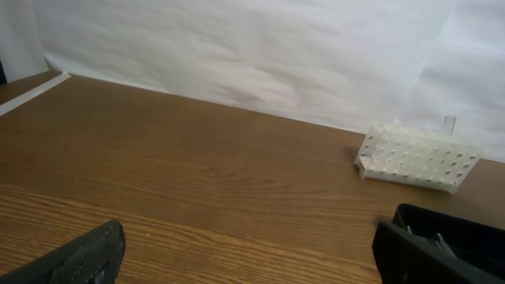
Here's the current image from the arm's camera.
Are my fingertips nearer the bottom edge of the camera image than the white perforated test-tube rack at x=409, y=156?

yes

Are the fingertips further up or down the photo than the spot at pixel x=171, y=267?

up

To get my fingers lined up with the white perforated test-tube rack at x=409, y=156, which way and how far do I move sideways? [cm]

right 26.0 centimeters

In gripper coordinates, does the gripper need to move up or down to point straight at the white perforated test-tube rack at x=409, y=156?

down

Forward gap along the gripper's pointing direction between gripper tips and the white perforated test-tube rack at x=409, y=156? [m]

roughly 0.330 meters

